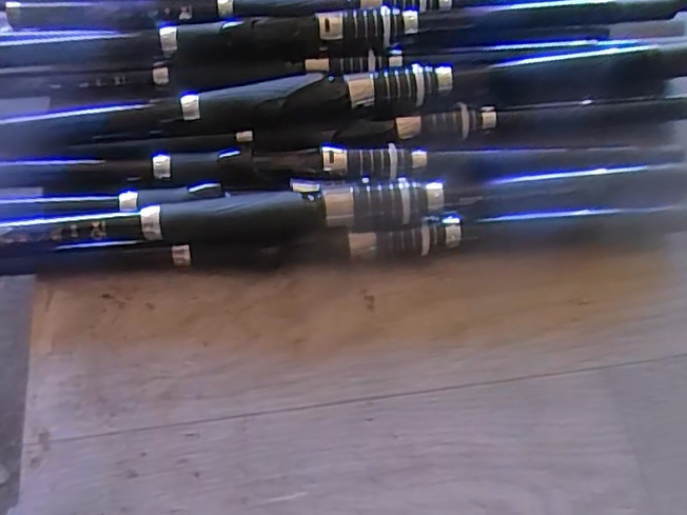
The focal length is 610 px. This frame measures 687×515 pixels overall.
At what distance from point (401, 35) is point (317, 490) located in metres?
0.324

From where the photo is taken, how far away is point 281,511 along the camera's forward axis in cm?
35.6

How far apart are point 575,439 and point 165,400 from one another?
0.251m

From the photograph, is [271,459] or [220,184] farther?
[220,184]

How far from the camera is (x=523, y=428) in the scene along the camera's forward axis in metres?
0.383

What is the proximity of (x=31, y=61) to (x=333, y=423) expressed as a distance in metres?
0.347

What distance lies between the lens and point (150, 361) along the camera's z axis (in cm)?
38.4

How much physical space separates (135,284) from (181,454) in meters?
0.115

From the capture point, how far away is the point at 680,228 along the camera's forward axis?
1.381ft

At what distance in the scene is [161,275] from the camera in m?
0.410

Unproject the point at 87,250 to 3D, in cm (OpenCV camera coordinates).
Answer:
(-16.7, -0.5, 39.6)

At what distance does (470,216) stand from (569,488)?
6.90 inches

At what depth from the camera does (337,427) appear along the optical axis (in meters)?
0.378

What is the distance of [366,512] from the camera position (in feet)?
1.169

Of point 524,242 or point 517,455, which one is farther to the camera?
point 524,242

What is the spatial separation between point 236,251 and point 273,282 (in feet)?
0.109

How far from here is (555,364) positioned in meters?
0.401

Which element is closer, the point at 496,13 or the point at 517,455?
the point at 517,455

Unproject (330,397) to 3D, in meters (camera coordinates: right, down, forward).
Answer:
(-0.008, 0.087, 0.384)

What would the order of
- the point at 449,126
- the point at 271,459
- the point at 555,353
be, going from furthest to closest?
the point at 449,126, the point at 555,353, the point at 271,459

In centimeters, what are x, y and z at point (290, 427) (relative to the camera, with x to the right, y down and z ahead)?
(-3.3, 10.3, 37.6)

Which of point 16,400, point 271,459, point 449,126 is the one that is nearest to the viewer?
point 271,459

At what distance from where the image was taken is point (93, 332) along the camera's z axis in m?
0.389
